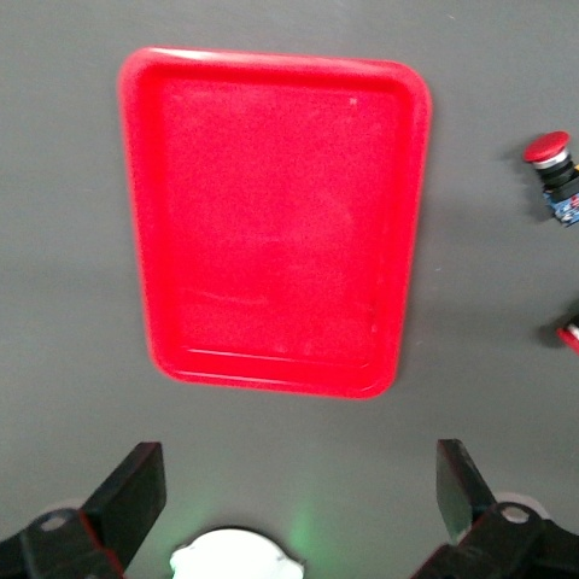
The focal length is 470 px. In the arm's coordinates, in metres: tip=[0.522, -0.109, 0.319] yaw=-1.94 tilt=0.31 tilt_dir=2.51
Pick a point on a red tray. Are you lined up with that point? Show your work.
Red tray: at (275, 165)
Spot straight below the gripper: (347, 232)
Gap right in the picture ~ -0.067 m
Gap up in the picture ~ 0.066 m
Picture right, in the arm's axes = (cos(yaw), sin(yaw)) = (cos(-1.94), sin(-1.94)) = (-0.361, -0.933)
Picture up, in the arm's axes = (-sin(yaw), cos(yaw)) = (0.933, -0.361)
Move = gap right * picture right + gap up * picture up = -0.067 * (-0.361, -0.933) + 0.066 * (0.933, -0.361) = (0.086, 0.039) m
Goal = tip + move = (0.522, -0.109) + (0.086, 0.039) = (0.608, -0.070) m
Length of the move = sqrt(0.086**2 + 0.039**2) = 0.094 m
Lined up (within 0.02 m)? 0.094 >= 0.02, so no
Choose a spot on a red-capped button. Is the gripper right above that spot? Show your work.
Red-capped button: at (551, 144)
Spot straight below the gripper: (347, 232)
Gap right in the picture ~ 0.177 m
Gap up in the picture ~ 0.083 m
Picture right, in the arm's axes = (cos(yaw), sin(yaw)) = (cos(-1.94), sin(-1.94)) = (-0.361, -0.933)
Picture up, in the arm's axes = (-sin(yaw), cos(yaw)) = (0.933, -0.361)
Move = gap right * picture right + gap up * picture up = 0.177 * (-0.361, -0.933) + 0.083 * (0.933, -0.361) = (0.014, -0.195) m
Goal = tip + move = (0.522, -0.109) + (0.014, -0.195) = (0.536, -0.304) m
Length of the move = sqrt(0.014**2 + (-0.195)**2) = 0.196 m
Lined up (within 0.02 m)? 0.196 >= 0.02, so no
